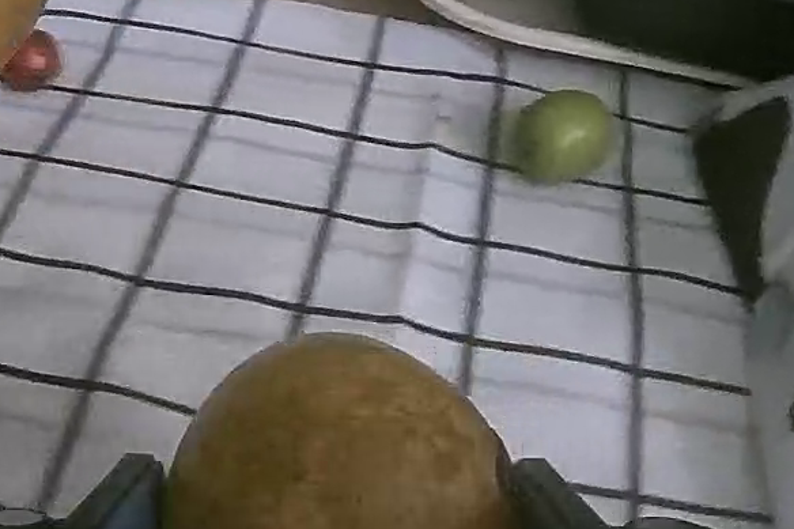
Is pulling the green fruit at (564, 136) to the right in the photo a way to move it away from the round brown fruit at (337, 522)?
yes
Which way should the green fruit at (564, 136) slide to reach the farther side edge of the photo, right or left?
left
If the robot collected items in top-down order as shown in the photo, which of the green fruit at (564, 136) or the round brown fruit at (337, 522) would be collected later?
the round brown fruit
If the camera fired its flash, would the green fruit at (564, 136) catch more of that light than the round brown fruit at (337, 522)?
no
